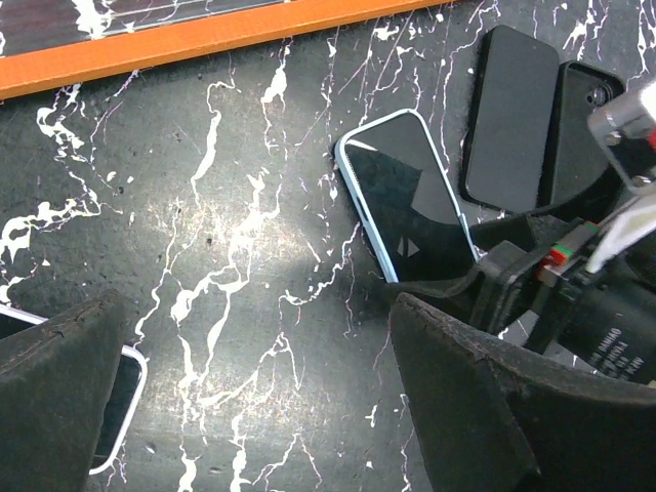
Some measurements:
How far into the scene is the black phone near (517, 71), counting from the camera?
That's 36.2 cm.

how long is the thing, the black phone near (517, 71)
Roughly 14.9 cm.

